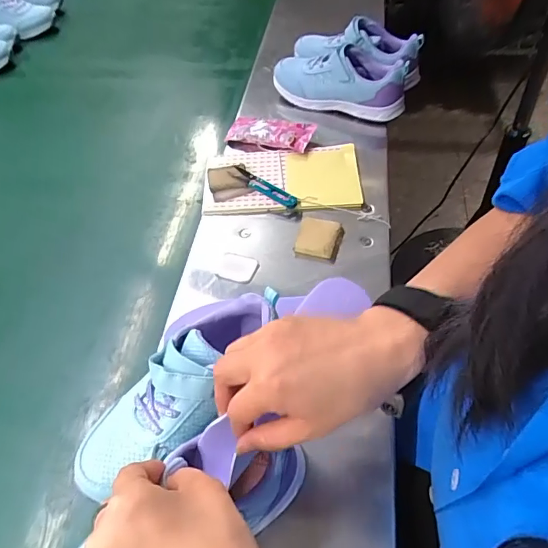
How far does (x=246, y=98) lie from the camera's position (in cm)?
77.8

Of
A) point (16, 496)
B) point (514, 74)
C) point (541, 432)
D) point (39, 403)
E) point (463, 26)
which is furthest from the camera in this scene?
point (514, 74)

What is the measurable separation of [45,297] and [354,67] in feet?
1.766

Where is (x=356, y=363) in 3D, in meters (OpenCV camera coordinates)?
(0.051, 0.055, 0.288)

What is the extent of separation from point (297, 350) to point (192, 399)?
12.9 cm

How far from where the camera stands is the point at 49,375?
49.9cm

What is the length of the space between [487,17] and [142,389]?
0.843m

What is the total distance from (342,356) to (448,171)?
157.9 centimetres

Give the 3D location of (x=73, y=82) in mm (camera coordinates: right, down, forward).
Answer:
(-395, -379, 914)

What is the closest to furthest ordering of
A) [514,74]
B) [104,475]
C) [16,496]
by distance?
[104,475] < [16,496] < [514,74]

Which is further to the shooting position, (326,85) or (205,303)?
(326,85)

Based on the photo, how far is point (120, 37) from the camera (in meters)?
1.007

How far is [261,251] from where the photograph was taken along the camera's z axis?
0.572 metres

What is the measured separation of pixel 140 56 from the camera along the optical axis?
0.962 m

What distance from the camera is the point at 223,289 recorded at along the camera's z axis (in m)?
0.532

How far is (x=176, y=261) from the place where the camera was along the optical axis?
0.587 meters

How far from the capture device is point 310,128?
67.7 centimetres

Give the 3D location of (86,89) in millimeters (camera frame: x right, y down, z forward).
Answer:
(-359, -354, 889)

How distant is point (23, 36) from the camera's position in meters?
1.032

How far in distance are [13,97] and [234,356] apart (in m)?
0.869

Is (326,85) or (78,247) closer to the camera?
(78,247)

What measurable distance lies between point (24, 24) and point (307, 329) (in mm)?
1096

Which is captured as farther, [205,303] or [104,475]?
[205,303]
